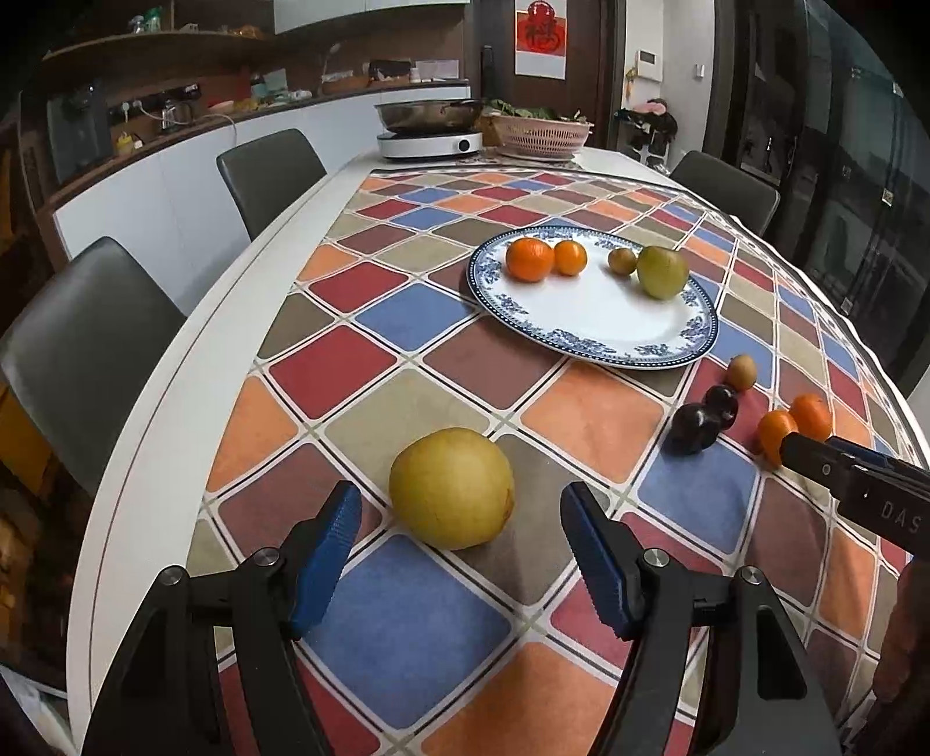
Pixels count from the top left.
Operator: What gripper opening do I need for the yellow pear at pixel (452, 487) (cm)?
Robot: Approx. 4.7 centimeters.
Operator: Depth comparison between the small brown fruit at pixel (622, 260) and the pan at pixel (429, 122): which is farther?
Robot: The pan.
